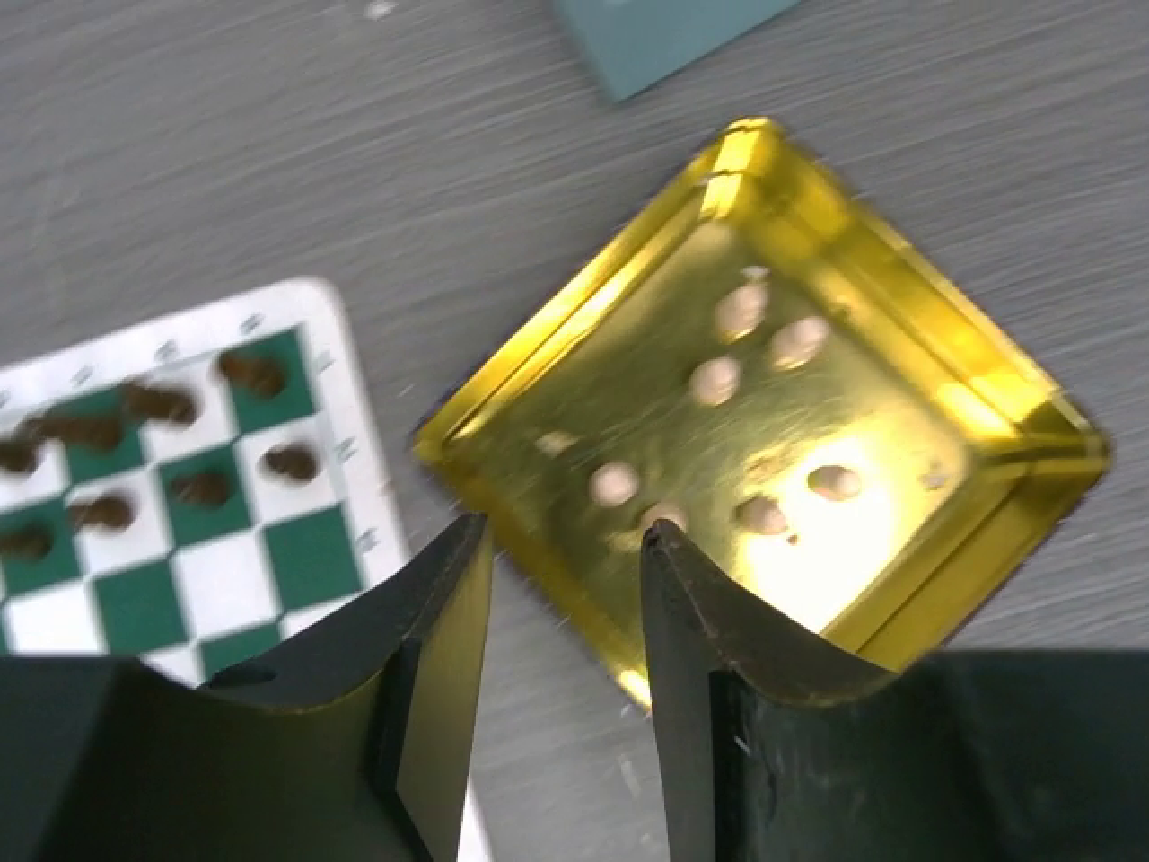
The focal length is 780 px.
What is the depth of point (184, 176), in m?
0.323
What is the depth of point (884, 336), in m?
0.300
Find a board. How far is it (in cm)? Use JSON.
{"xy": [180, 591], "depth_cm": 31.0}
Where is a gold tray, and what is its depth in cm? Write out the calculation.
Pixel: (963, 453)
Edge pixels: (582, 631), (943, 278)
Apparent span = sqrt((943 - 582)^2 + (631 - 278)^2) = 505 px
Physical span ≈ 17.8 cm
Depth = focal length * physical span / apparent span = 780 * 17.8 / 505 = 27.5 cm
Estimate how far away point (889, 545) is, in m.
0.296
